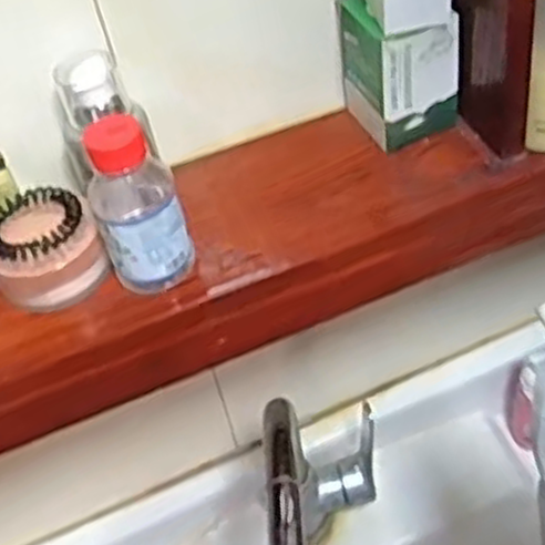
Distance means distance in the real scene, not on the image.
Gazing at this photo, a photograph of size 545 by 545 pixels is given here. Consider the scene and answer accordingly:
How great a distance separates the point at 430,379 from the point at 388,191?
0.36m

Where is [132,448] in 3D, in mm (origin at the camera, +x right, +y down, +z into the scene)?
(-123, 153, 788)

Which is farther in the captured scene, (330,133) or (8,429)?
(330,133)

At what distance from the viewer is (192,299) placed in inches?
19.44

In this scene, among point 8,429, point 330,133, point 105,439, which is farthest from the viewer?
point 105,439

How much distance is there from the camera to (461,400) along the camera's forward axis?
0.84 meters

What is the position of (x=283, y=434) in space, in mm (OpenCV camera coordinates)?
(9, 108, 586)

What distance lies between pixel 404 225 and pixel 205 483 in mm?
390

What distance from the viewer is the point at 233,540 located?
0.80 m

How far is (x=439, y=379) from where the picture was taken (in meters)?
0.83

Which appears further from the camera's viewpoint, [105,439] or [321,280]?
[105,439]

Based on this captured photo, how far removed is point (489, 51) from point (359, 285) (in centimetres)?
16.3

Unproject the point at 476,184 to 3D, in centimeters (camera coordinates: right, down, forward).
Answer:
(12.8, -5.5, 50.5)

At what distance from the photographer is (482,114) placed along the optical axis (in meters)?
0.51

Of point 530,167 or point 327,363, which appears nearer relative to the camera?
point 530,167

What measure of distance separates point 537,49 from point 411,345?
1.476 ft

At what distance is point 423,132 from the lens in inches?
20.64

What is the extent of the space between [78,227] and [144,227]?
0.06 meters

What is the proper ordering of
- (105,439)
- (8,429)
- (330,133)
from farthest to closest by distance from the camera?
(105,439) > (330,133) > (8,429)

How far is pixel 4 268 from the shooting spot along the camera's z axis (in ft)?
1.53

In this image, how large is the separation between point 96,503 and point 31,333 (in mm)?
340

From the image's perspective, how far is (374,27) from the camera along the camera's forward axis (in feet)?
1.55

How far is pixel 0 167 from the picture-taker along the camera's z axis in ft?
1.62
